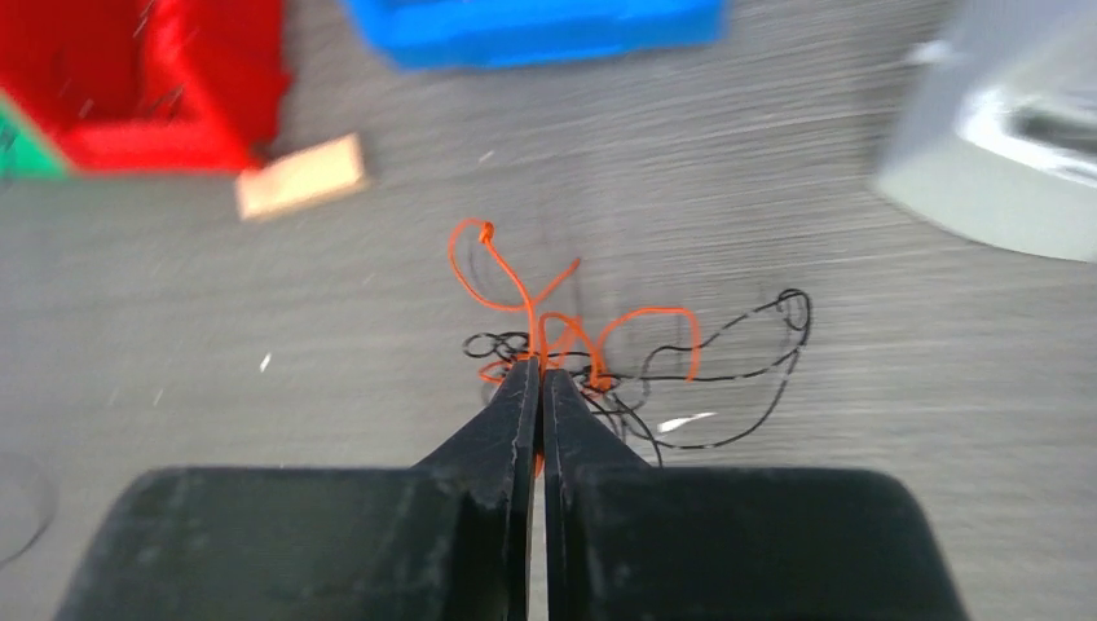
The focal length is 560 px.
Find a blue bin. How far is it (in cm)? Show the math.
Position in the image: (432, 32)
Edges: (362, 34), (719, 34)
Apparent size = 719 − 362 = 357 px
Real size ≈ 15.3 cm
Depth = focal length × real size / apparent size = 560 × 15.3 / 357 = 24.0 cm
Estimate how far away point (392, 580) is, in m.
0.031
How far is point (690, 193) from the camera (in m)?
0.265
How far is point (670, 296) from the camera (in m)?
0.267
